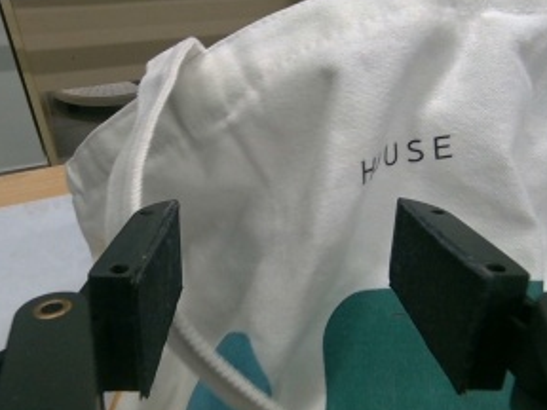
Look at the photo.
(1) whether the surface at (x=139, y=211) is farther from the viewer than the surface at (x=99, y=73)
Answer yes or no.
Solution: No
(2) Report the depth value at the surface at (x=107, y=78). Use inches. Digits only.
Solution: 53.7
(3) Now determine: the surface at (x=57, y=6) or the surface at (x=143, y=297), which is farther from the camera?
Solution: surface at (x=57, y=6)
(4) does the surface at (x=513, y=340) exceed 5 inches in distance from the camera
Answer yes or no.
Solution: No
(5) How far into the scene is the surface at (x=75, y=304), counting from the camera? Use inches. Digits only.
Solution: 2.6
